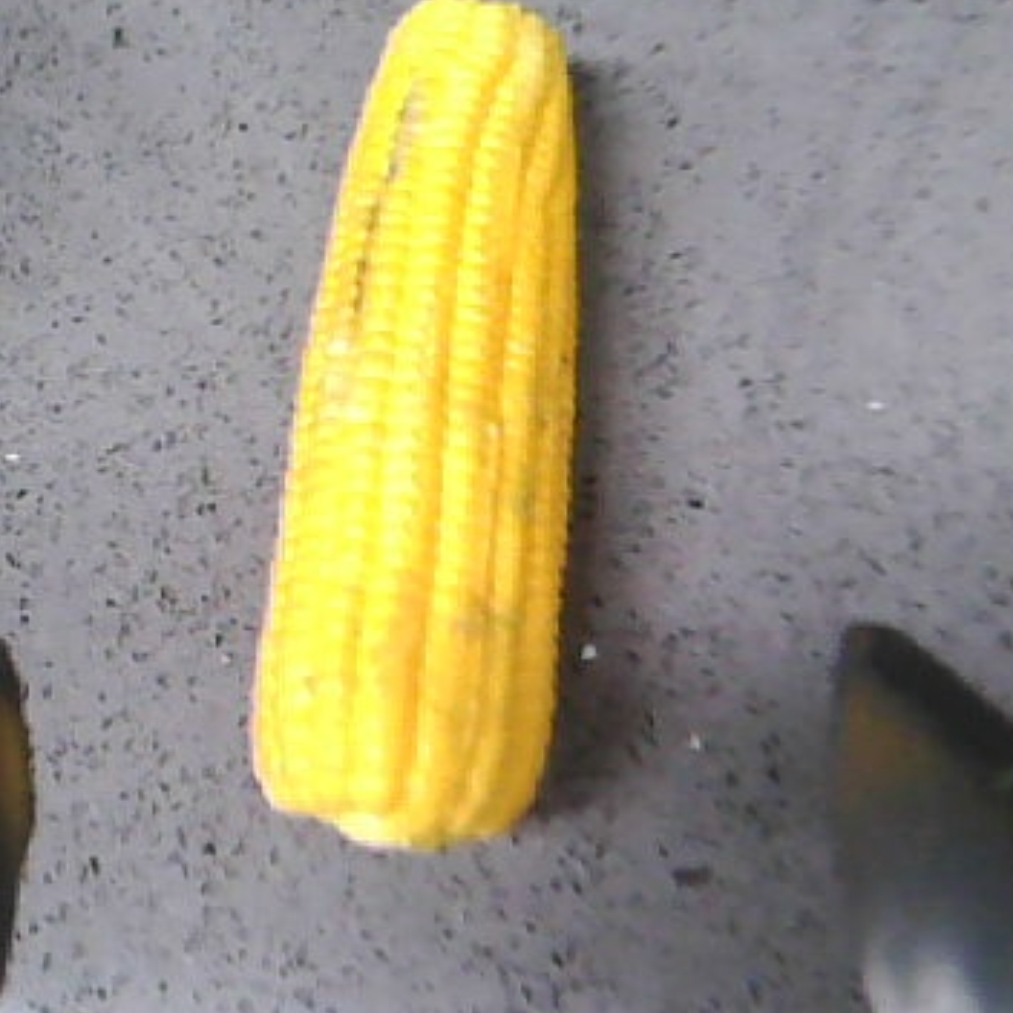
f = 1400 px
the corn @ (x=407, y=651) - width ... 4.8 cm
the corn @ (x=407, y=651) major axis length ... 15.3 cm
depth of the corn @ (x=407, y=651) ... 21.9 cm
